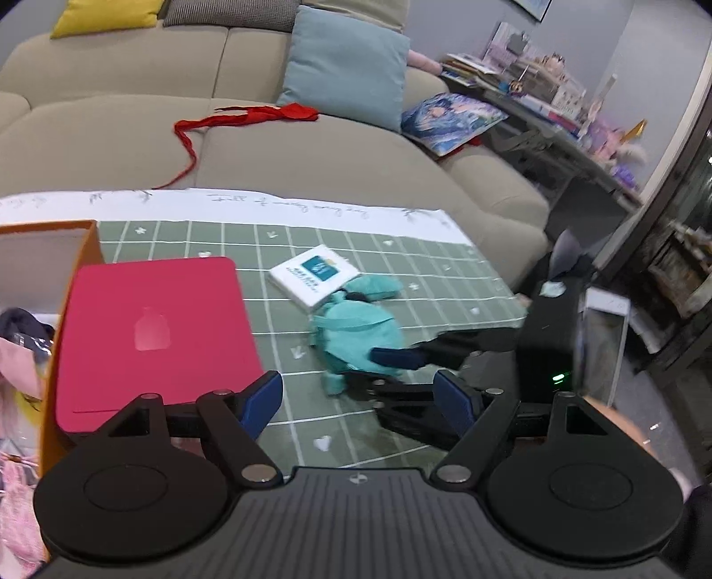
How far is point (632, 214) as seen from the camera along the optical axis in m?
1.449

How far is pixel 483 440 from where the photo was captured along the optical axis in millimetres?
70

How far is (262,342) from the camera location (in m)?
0.315

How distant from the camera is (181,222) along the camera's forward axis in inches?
15.66

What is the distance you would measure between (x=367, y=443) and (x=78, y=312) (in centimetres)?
24.7

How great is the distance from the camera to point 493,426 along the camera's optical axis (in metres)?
0.078

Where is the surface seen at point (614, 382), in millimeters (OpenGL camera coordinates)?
(338, -113, -330)

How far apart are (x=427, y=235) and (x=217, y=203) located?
36.5 centimetres

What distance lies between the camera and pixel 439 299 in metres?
0.461

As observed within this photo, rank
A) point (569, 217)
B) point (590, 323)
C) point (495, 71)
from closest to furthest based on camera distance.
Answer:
point (590, 323), point (495, 71), point (569, 217)

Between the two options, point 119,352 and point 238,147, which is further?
point 238,147

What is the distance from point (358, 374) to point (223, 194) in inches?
14.21

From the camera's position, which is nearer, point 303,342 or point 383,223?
point 303,342

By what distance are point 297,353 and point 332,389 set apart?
0.172 ft

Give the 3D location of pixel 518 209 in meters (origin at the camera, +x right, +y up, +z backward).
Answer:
(0.479, 0.261, -0.887)

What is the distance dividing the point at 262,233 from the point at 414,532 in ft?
1.429

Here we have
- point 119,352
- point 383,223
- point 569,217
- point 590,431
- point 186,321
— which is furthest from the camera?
point 569,217

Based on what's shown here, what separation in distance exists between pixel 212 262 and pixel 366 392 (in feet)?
0.606

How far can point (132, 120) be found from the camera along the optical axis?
1.887 feet

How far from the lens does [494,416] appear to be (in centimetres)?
8.4

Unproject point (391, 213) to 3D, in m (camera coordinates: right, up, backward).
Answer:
(0.064, 0.156, -0.605)

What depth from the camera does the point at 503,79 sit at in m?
1.197
